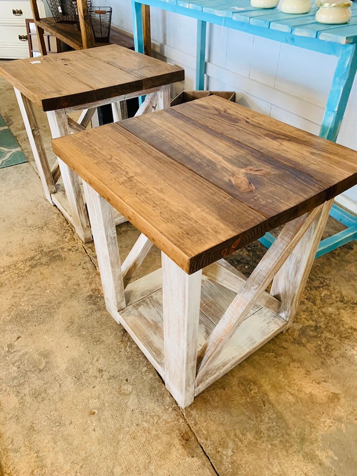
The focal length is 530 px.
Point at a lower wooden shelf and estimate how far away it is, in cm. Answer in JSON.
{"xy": [210, 315], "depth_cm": 175.0}
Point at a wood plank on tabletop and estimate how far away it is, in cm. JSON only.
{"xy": [161, 195], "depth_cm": 124.2}
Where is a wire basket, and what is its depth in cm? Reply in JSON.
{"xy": [100, 23], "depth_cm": 302.6}
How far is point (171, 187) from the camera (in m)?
1.26
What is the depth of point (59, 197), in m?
2.39
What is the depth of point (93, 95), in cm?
179.3
